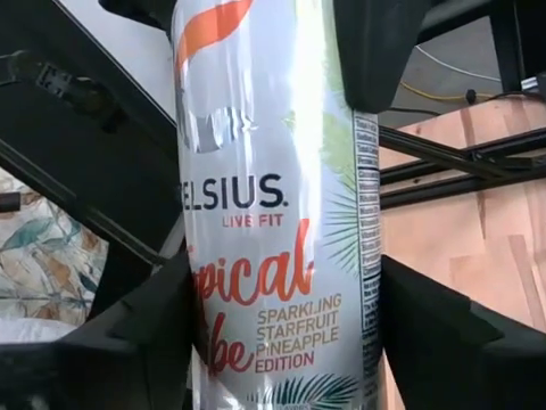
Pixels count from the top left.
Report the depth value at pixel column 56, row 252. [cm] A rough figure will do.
165 centimetres
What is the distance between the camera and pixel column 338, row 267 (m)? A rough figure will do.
0.08 metres
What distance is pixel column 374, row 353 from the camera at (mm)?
89 millimetres
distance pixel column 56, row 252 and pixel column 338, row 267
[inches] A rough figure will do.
74 inches
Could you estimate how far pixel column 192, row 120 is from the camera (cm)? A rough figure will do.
8 centimetres
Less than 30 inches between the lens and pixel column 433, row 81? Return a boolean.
false
